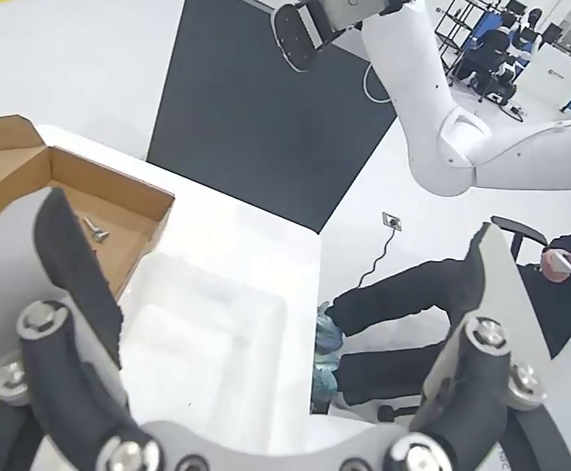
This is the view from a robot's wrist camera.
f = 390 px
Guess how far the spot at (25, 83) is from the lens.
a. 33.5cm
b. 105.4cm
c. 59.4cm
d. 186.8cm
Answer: d.
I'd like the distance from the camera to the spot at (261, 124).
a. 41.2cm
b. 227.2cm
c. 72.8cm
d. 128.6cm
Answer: d.
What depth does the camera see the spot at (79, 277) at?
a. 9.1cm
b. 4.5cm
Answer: a.
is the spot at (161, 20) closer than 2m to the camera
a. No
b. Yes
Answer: a.
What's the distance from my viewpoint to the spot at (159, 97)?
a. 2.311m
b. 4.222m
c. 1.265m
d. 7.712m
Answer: a.
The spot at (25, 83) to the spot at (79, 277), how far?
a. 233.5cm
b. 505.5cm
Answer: a.
